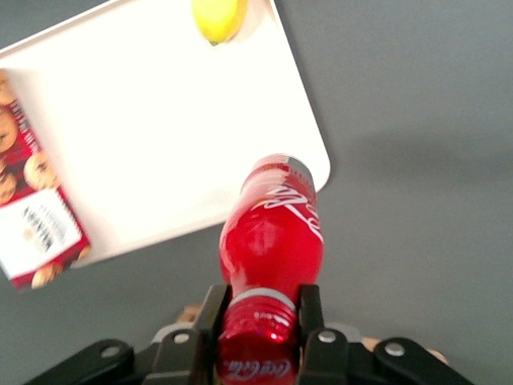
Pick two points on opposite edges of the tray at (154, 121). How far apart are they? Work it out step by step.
Actual span ≈ 25.8 cm
Edge pixels: (108, 1), (189, 232)
Span in the image = √((189 - 108)² + (232 - 1)²) = 245 px
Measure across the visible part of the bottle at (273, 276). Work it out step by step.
Actual span ≈ 3.9 cm
Edge pixels: (223, 275), (316, 277)
Span in the image = √((316 - 223)² + (277 - 275)²) = 93 px
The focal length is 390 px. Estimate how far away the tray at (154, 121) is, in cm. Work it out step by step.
Distance from the camera = focal length · actual span / span in the image = 390 · 25.8 / 245 = 41.1 cm
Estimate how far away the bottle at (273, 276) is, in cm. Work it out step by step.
Distance from the camera = focal length · actual span / span in the image = 390 · 3.9 / 93 = 16.4 cm
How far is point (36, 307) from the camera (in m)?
0.505
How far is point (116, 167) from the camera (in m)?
0.438
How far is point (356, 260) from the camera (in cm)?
43.6
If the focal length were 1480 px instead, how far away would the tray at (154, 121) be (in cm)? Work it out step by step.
Distance from the camera = focal length · actual span / span in the image = 1480 · 25.8 / 245 = 155.9 cm
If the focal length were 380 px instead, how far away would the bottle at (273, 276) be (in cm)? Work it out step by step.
Distance from the camera = focal length · actual span / span in the image = 380 · 3.9 / 93 = 15.9 cm
